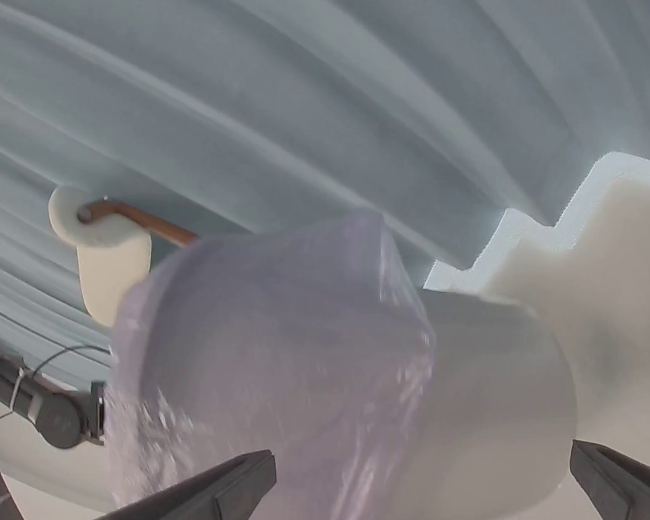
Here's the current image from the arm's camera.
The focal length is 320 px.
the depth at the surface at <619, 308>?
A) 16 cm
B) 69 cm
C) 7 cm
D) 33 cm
D

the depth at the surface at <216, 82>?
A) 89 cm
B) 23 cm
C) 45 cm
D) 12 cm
C

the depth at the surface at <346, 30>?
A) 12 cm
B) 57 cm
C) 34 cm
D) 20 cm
C

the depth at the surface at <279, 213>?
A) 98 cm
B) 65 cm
B

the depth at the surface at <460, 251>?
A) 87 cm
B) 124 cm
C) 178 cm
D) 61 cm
D

